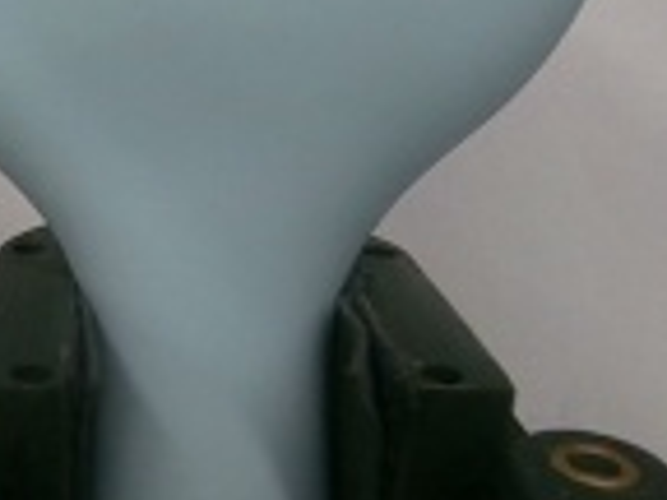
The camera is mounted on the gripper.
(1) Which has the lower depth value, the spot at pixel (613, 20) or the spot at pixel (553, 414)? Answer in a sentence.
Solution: Comparing the spot at pixel (613, 20) and the spot at pixel (553, 414), the smaller distance from the camera belongs to the spot at pixel (553, 414).
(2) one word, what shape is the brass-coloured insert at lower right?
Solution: ring
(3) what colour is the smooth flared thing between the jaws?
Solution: pale grayish blue
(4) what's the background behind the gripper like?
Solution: plain light grey surface
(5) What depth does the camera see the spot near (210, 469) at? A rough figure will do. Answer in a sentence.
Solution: The distance from the camera to the spot near (210, 469) is 3 in.
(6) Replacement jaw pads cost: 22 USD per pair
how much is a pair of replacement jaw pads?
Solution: A pair of replacement jaw pads costs 22 USD.
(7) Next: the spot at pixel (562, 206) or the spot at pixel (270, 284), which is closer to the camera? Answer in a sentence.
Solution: Depth-wise, of the spot at pixel (562, 206) and the spot at pixel (270, 284), the nearer is the spot at pixel (270, 284).
